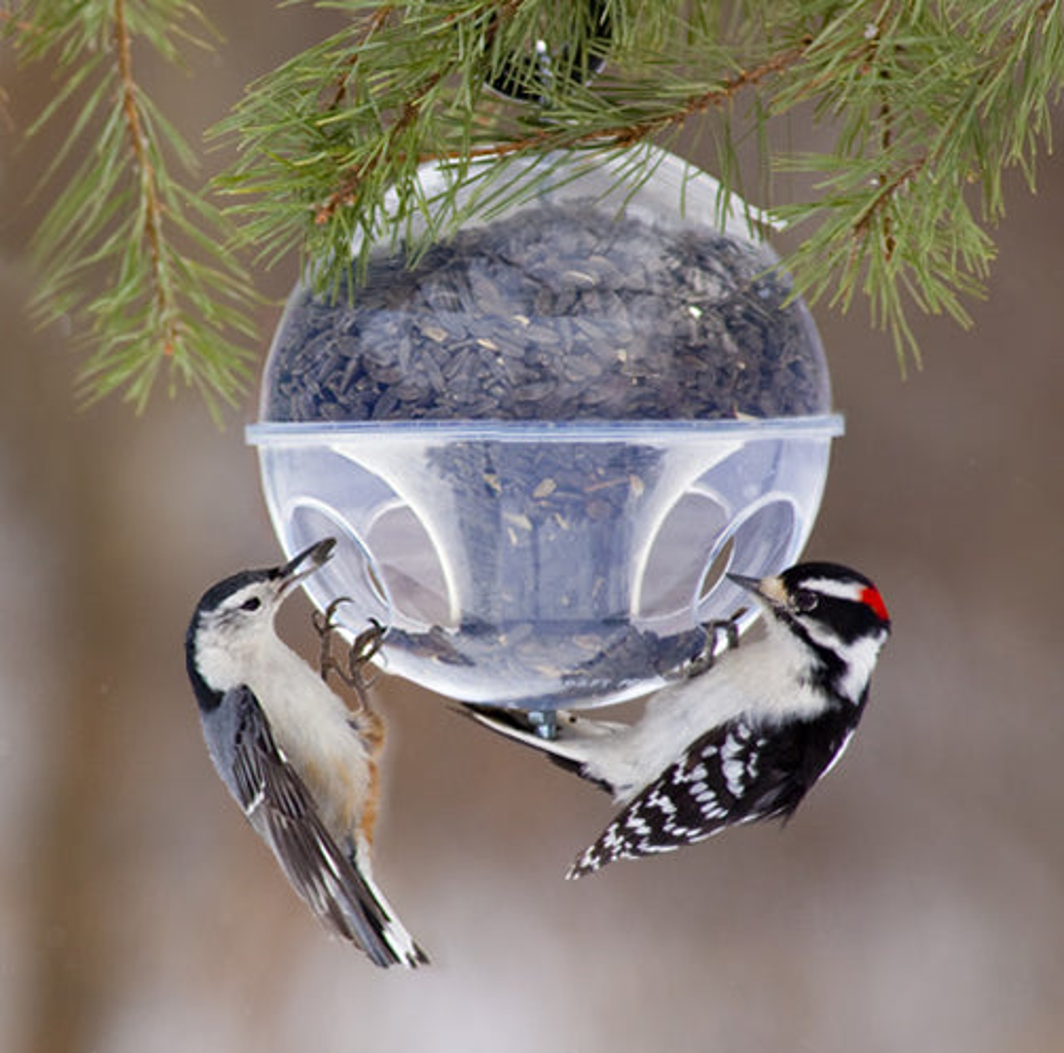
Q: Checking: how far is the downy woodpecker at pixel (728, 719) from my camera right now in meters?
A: 0.645 m
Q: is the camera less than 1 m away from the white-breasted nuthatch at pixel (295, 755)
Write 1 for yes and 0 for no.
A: 1
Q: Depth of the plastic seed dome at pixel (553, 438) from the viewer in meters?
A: 0.583 m
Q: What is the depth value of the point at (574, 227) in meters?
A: 0.601 m
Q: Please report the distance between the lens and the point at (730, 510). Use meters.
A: 0.630 m
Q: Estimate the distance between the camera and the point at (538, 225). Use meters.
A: 0.600 m
